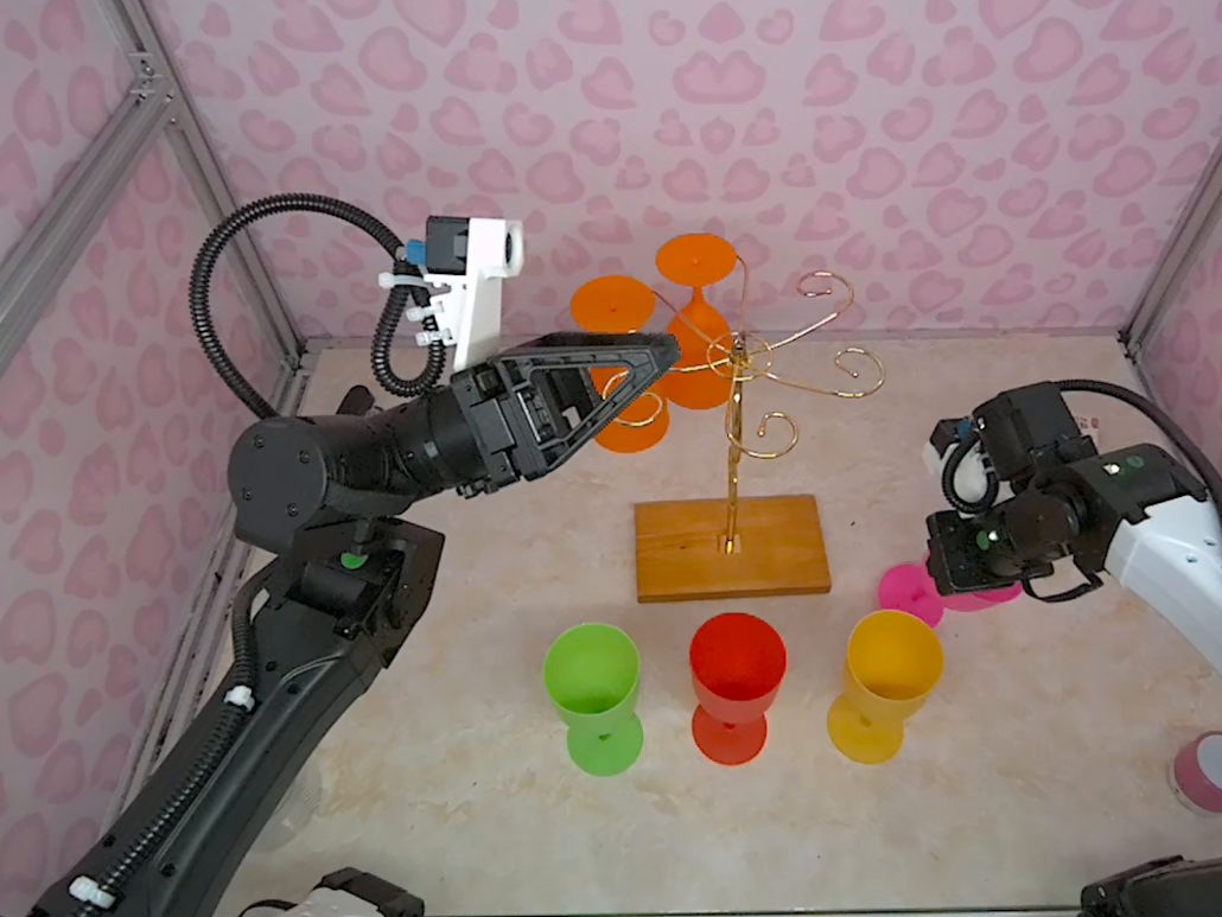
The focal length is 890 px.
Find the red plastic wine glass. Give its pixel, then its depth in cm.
(739, 661), 78.3 cm
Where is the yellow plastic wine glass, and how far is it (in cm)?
(893, 664), 80.9 cm
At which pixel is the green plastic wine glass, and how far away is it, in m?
(592, 673), 0.812 m
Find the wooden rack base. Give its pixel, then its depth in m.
(781, 537), 1.004 m
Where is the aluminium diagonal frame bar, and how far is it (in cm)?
(135, 106), 90.0 cm
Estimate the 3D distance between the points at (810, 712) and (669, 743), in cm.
14.6
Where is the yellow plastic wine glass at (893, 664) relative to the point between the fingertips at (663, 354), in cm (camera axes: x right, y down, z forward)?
20.8, 26.1, 32.6
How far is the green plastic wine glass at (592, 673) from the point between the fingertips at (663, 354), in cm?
43.1
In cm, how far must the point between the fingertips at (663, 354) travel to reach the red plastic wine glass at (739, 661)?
39.6
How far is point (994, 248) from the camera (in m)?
1.155
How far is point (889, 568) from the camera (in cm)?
98.3
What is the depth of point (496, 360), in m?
0.445
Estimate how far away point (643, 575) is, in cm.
97.5
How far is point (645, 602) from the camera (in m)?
0.974
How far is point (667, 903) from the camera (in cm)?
79.3
